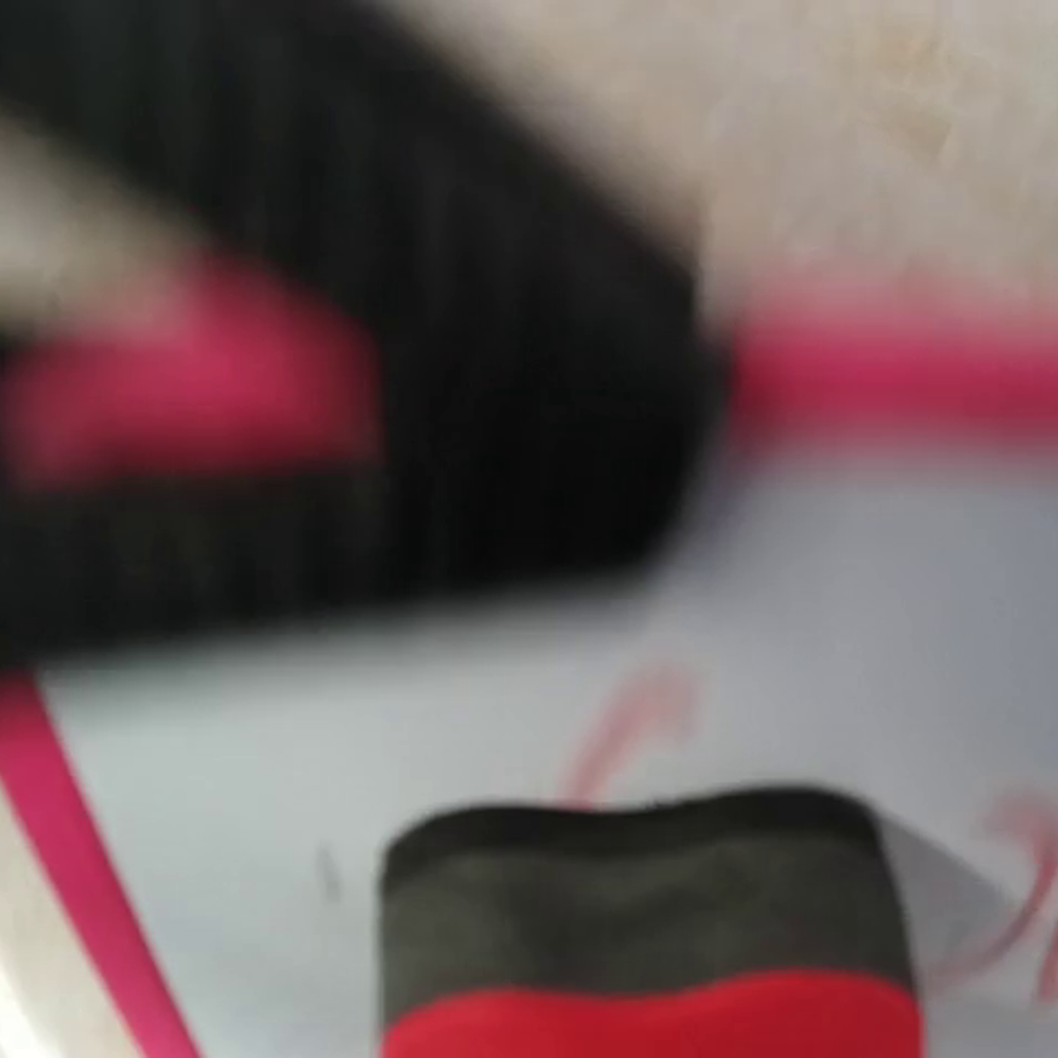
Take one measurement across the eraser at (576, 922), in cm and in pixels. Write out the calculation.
Real size ≈ 3.9 cm
Edges: (380, 922), (904, 922)
Size in the image = 904 - 380 = 524 px
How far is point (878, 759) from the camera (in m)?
0.077
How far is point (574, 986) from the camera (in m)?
0.072
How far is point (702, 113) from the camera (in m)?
0.416
